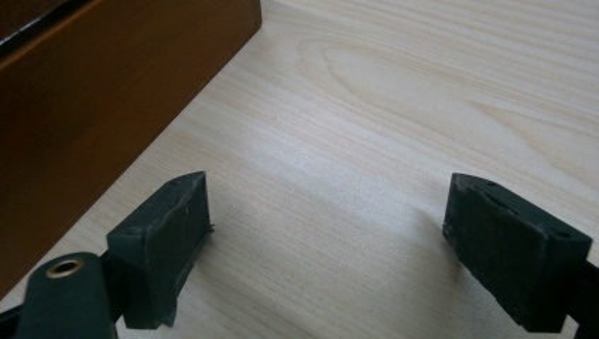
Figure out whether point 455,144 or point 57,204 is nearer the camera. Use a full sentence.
Between point 57,204 and point 455,144, the one more in the foreground is point 57,204.
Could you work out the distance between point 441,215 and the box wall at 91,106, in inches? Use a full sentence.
The vector from point 441,215 to the box wall at 91,106 has a length of 4.6 inches.
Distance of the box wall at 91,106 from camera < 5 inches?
Yes
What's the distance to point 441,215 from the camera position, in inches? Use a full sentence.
From where the picture was taken, point 441,215 is about 4.1 inches away.
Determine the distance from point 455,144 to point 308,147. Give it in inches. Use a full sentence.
distance from point 455,144 to point 308,147 is roughly 2.3 inches
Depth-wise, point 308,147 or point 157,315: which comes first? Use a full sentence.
Point 308,147 and point 157,315 differ in depth, and the closer of them is point 157,315.
